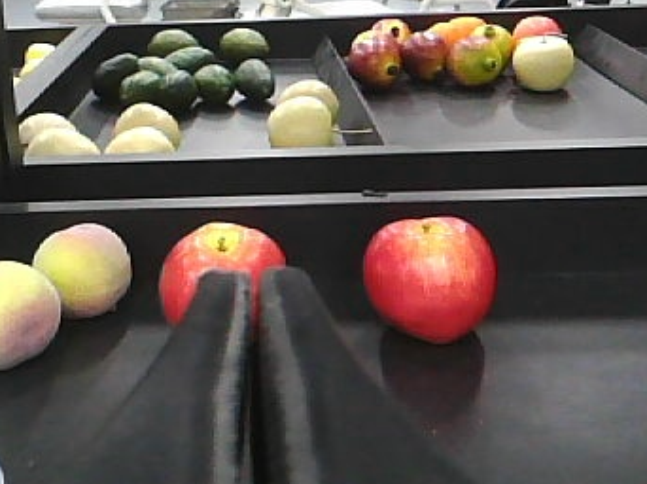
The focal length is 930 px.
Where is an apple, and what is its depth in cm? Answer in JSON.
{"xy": [430, 267], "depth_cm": 67.4}
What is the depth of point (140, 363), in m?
0.696
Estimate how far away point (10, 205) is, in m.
0.833
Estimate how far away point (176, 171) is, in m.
0.916
